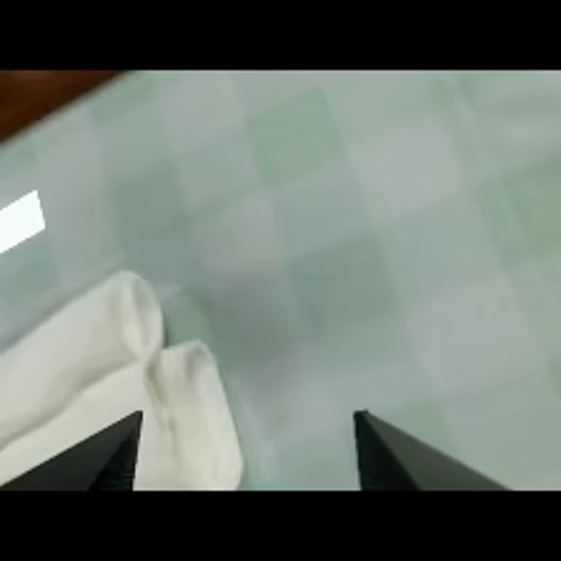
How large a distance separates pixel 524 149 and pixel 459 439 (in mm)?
123

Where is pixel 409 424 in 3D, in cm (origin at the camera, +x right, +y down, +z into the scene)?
(6.9, 4.7, 23.8)

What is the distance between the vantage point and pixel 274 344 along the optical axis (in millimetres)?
267

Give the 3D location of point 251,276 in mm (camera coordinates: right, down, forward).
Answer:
(4, -17, 277)

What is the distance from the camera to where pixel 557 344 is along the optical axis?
0.22 metres

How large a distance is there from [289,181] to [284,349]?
0.266 feet

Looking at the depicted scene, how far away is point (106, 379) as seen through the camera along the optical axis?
0.30m

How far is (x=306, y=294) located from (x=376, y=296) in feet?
0.10

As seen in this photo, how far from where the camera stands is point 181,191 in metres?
0.30

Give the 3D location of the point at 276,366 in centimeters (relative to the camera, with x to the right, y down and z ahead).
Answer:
(1.5, 2.6, 26.5)

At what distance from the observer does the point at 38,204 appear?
33.5 cm

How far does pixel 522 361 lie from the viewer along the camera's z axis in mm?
228

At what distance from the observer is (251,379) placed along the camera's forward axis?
10.63 inches

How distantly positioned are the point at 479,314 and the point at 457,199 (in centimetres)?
5.0

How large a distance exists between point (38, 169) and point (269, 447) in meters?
0.21

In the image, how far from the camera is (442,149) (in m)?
0.25

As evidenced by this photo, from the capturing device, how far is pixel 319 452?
0.826 feet

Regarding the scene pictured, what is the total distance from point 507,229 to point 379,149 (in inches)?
2.61
